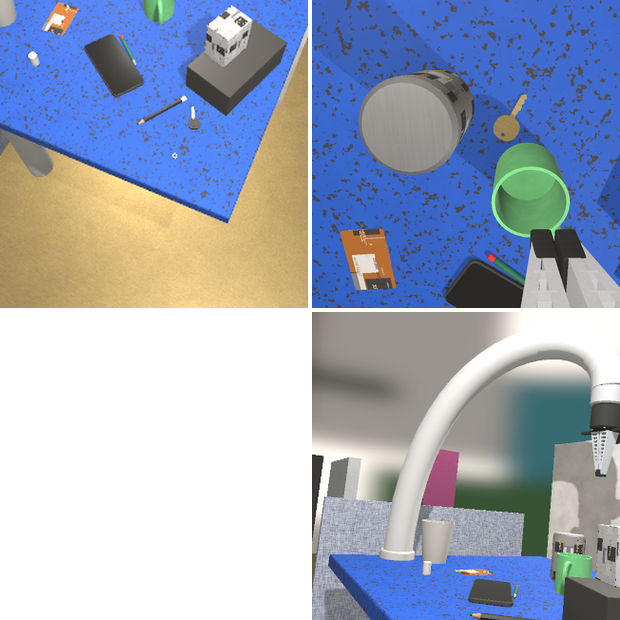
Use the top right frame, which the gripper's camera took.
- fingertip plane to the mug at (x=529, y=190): 24 centimeters
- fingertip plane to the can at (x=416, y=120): 14 centimeters
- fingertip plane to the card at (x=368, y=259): 25 centimeters
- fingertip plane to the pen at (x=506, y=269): 24 centimeters
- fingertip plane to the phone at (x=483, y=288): 24 centimeters
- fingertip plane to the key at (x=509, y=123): 24 centimeters
